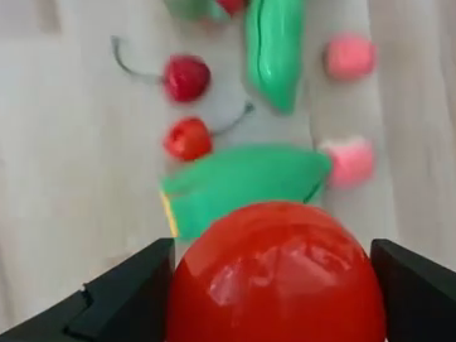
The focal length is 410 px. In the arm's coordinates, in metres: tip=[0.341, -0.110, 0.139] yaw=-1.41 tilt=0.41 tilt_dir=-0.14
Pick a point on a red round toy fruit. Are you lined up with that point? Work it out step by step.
Red round toy fruit: at (275, 302)
Going straight down, the gripper lands at: (272, 258)
Gap right in the image ≈ -0.006 m
Gap up in the image ≈ -0.005 m
Image right, in the arm's axes = (cos(yaw), sin(yaw)) = (cos(-1.41), sin(-1.41)) = (0.160, -0.987)
Image up, in the arm's axes = (-sin(yaw), cos(yaw)) = (0.987, 0.160)
Move = gap right · image right + gap up · image up = -0.006 · (0.160, -0.987) + (-0.005) · (0.987, 0.160) = (-0.006, 0.005) m
Goal = tip + move = (0.341, -0.110) + (-0.006, 0.005) = (0.335, -0.105) m
Distance to move = √((-0.006)² + 0.005²) = 0.008 m
Lined up (within 0.02 m)? 0.008 < 0.02, so yes
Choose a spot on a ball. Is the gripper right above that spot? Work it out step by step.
Ball: at (193, 308)
Going straight down, the gripper lands at: (272, 258)
Gap right in the image ≈ -0.022 m
Gap up in the image ≈ -0.008 m
Image right, in the arm's axes = (cos(yaw), sin(yaw)) = (cos(-1.41), sin(-1.41)) = (0.160, -0.987)
Image up, in the arm's axes = (-sin(yaw), cos(yaw)) = (0.987, 0.160)
Move = gap right · image right + gap up · image up = -0.022 · (0.160, -0.987) + (-0.008) · (0.987, 0.160) = (-0.011, 0.020) m
Goal = tip + move = (0.341, -0.110) + (-0.011, 0.020) = (0.330, -0.090) m
Distance to move = √((-0.011)² + 0.020²) = 0.023 m
Lined up (within 0.02 m)? 0.023 ≥ 0.02, so no
